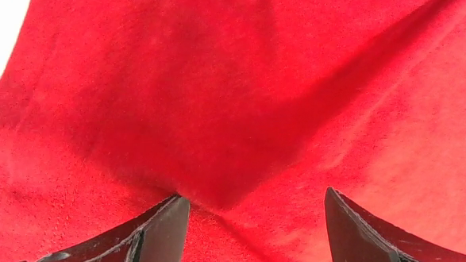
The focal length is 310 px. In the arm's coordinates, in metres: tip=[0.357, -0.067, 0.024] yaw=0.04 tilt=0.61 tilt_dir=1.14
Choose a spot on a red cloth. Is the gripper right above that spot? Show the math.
Red cloth: at (242, 90)
Spot straight below the gripper: (252, 195)
Offset right in the image ≈ -0.002 m
Offset up in the image ≈ 0.050 m
Image right, in the arm's axes = (cos(yaw), sin(yaw)) = (cos(0.04), sin(0.04)) = (0.999, 0.040)
Image up, in the arm's axes = (-sin(yaw), cos(yaw)) = (-0.040, 0.999)
Move = offset right × image right + offset up × image up = -0.002 × (0.999, 0.040) + 0.050 × (-0.040, 0.999) = (-0.004, 0.050) m
Target = tip + move = (0.357, -0.067) + (-0.004, 0.050) = (0.353, -0.017) m
Distance to move = √((-0.004)² + 0.050²) = 0.050 m
Lined up (within 0.02 m)? 0.050 ≥ 0.02, so no
